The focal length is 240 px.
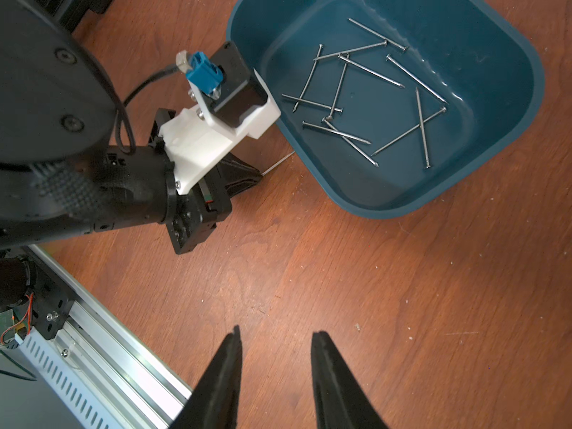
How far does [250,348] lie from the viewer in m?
0.263

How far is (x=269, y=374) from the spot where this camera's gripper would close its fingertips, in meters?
0.194

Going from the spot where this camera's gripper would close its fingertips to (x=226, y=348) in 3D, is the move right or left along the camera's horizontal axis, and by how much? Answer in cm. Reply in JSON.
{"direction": "left", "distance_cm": 1.7}

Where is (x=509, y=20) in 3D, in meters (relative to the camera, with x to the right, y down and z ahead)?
(0.207, -0.167, 0.226)

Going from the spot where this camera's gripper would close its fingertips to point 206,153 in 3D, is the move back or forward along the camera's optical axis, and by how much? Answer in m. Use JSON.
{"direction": "forward", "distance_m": 0.068}

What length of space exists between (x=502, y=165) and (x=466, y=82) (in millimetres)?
77

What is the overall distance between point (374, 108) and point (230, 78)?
16.6 cm

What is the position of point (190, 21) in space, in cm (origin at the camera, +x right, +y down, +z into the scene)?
(-12.8, -24.2, 31.6)

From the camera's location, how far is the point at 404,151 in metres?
0.237

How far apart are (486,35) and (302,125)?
0.158 meters

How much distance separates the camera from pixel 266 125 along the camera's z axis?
170 millimetres

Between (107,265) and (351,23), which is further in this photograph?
(107,265)

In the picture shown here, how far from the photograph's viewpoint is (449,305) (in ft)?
0.726

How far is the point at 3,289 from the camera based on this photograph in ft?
1.006

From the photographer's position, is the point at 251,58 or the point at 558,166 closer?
the point at 558,166

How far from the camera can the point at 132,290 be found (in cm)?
30.7

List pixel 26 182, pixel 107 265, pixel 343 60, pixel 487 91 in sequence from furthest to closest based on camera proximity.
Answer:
pixel 107 265, pixel 343 60, pixel 487 91, pixel 26 182

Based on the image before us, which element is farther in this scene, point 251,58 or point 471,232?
point 251,58

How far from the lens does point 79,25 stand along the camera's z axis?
0.367 m

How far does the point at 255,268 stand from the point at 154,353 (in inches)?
6.51

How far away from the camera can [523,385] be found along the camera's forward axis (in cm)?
20.5

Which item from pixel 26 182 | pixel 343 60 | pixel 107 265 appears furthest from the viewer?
pixel 107 265

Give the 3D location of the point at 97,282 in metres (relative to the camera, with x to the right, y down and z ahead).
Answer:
(-0.258, 0.087, 0.322)

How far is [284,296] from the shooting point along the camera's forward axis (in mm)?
258

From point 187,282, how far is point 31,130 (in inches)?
9.22

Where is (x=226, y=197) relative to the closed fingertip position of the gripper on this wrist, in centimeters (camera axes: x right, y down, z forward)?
(-4.5, -6.2, 9.3)

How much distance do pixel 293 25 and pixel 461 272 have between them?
0.969ft
